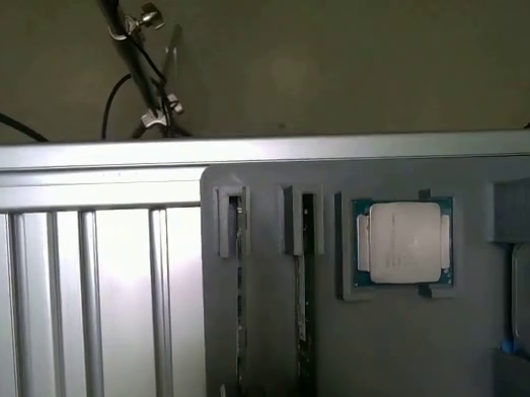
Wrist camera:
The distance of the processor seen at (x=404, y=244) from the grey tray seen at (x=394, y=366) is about 6.9 cm.
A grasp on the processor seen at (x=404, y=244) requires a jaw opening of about 5.1 cm.
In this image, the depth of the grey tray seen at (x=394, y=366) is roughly 21.8 cm.
